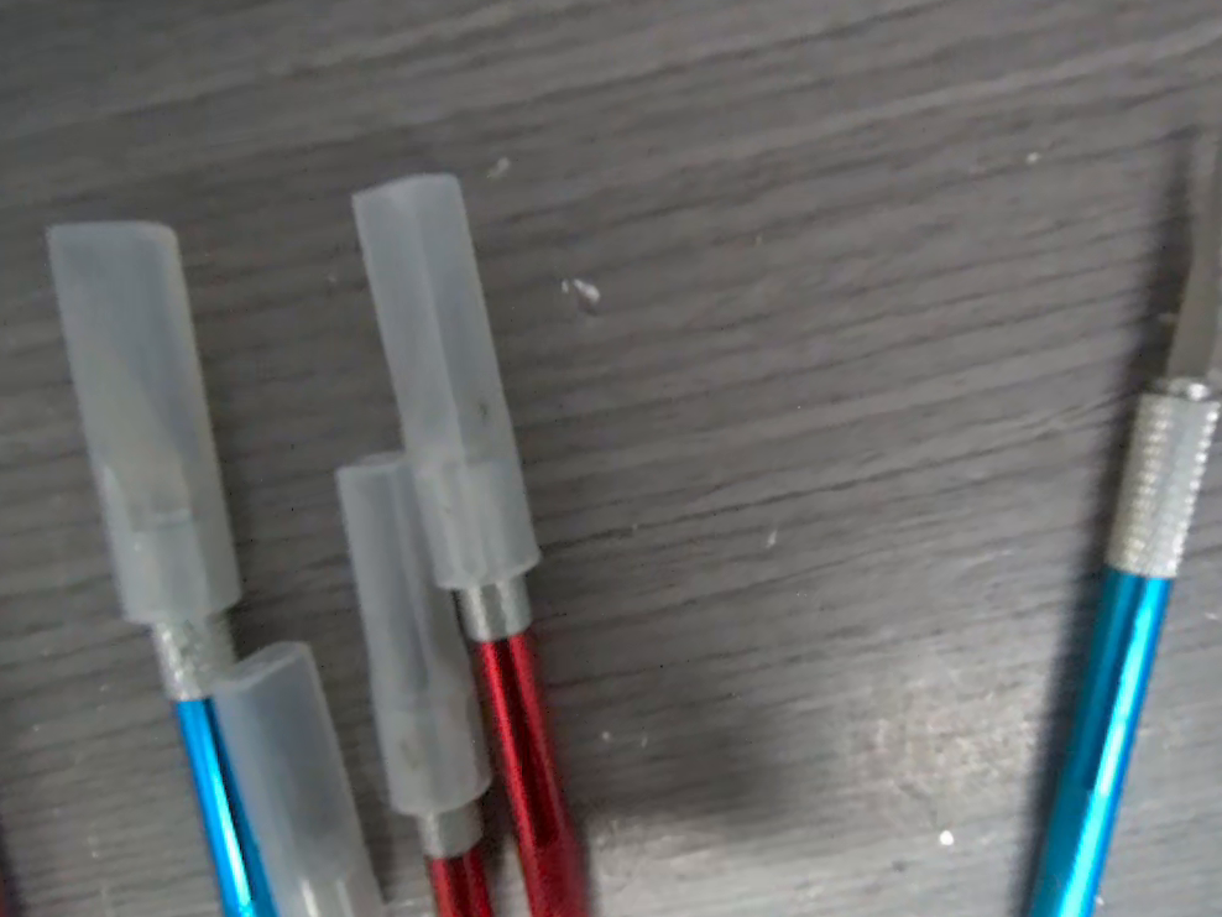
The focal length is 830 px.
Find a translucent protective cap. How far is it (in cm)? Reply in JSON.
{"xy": [407, 213], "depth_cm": 8.3}
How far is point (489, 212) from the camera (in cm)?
9.2
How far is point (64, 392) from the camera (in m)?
0.096
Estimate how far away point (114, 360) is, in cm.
8.7
